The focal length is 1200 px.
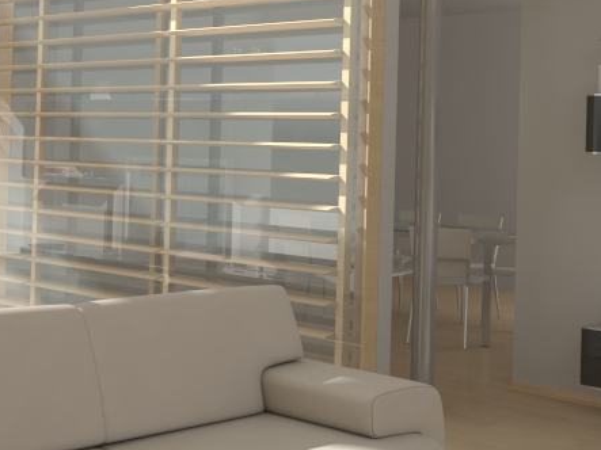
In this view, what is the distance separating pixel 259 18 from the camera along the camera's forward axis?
5328 millimetres

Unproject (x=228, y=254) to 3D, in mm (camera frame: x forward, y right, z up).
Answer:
(5302, -309, -124)

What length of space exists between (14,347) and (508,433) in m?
2.91

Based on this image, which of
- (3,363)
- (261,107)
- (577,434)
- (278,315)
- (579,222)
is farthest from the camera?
(579,222)

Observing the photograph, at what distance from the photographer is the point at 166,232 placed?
5064 millimetres

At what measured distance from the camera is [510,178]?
11494mm

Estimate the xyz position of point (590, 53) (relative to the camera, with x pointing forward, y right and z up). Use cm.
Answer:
(641, 158, 93)

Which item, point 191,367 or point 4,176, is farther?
point 4,176

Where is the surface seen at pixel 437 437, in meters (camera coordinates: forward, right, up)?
(4.12, 0.47, -0.72)

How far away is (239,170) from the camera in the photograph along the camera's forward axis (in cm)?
531

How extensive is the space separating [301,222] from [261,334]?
1.37m

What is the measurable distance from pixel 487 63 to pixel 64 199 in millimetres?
7598

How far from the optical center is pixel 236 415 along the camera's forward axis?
4.13 metres

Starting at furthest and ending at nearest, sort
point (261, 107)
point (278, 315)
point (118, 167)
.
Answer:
1. point (261, 107)
2. point (118, 167)
3. point (278, 315)

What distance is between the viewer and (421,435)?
401 cm

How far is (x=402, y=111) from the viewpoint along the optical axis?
1249 centimetres

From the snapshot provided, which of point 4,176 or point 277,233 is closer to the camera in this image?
point 4,176

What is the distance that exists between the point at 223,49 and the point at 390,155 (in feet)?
3.85

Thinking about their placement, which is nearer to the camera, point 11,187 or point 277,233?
point 11,187

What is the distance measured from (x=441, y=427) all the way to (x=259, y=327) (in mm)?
722

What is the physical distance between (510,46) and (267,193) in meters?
6.58

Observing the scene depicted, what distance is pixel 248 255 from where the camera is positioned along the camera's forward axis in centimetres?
538

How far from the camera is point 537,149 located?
669 cm
